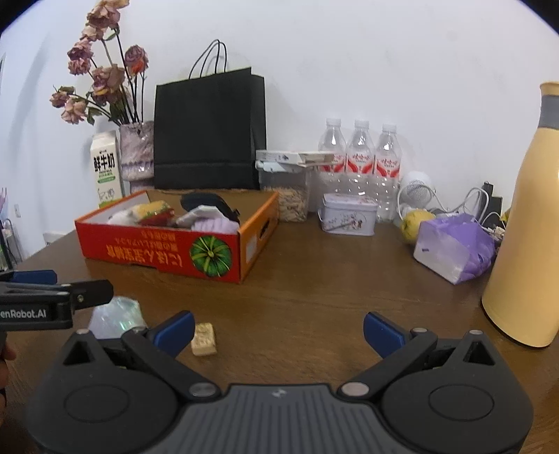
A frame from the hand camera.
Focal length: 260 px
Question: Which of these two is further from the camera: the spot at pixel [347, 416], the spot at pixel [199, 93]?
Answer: That's the spot at pixel [199, 93].

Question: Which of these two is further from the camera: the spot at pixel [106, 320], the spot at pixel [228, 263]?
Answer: That's the spot at pixel [228, 263].

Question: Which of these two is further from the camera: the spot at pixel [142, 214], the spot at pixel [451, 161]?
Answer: That's the spot at pixel [451, 161].

